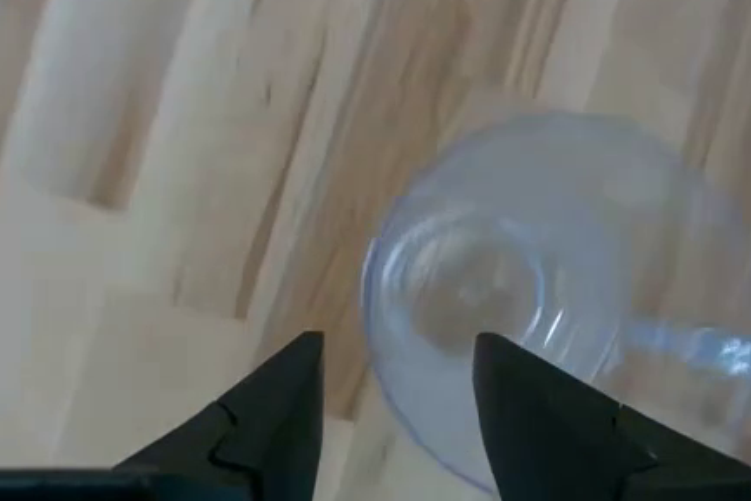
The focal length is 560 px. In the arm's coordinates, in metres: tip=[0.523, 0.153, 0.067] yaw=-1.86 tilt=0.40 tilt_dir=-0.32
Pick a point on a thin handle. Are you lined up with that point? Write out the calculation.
Thin handle: at (717, 354)
Where the gripper would land: (388, 333)
Gap right in the image ~ 0.109 m
Gap up in the image ~ -0.008 m
Image right, in the arm's axes = (cos(yaw), sin(yaw)) = (cos(-1.86), sin(-1.86)) = (-0.285, -0.958)
Image up, in the arm's axes = (-sin(yaw), cos(yaw)) = (0.958, -0.285)
Move = gap right * image right + gap up * image up = 0.109 * (-0.285, -0.958) + (-0.008) * (0.958, -0.285) = (-0.039, -0.102) m
Target = tip + move = (0.523, 0.153) + (-0.039, -0.102) = (0.484, 0.051) m
Length of the move = sqrt((-0.039)**2 + (-0.102)**2) = 0.109 m
Lined up (within 0.02 m)? 0.109 >= 0.02, so no
